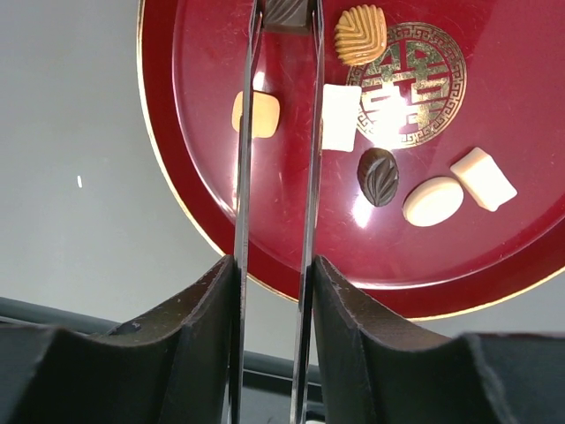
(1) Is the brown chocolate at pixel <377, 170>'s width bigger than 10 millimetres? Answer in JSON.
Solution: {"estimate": true}
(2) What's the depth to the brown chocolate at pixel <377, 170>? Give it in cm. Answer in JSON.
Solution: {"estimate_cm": 21.0}
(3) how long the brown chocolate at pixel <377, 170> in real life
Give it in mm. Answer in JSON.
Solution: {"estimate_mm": 36}
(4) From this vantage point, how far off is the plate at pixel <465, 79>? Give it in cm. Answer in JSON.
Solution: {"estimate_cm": 20.2}
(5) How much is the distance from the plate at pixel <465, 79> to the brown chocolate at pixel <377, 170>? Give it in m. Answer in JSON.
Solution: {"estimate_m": 0.074}
